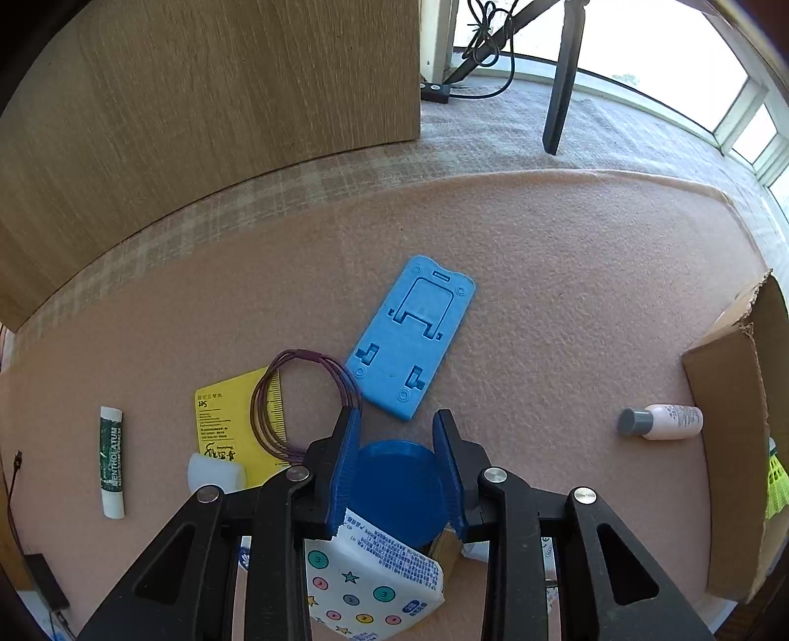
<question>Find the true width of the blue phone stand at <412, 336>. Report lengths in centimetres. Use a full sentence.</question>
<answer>The physical width of the blue phone stand at <412, 336> comes out to 3.7 cm.</answer>
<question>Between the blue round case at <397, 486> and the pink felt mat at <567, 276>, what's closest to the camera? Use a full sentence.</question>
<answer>Looking at the blue round case at <397, 486> and the pink felt mat at <567, 276>, the camera sits closer to the blue round case.</answer>
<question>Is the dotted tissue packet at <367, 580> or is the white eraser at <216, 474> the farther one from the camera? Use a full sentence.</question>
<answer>Between the dotted tissue packet at <367, 580> and the white eraser at <216, 474>, the more distant from the lens is the white eraser.</answer>
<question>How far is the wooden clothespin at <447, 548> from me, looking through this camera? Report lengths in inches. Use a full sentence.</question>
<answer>From where the picture was taken, the wooden clothespin at <447, 548> is about 4.2 in away.</answer>
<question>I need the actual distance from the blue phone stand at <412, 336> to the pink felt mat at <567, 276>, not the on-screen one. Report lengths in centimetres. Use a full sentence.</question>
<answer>From the blue phone stand at <412, 336> to the pink felt mat at <567, 276> it is 10.2 cm.</answer>
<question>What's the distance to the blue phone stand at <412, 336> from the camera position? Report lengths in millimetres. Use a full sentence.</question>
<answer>From the lens, the blue phone stand at <412, 336> is about 138 mm away.</answer>
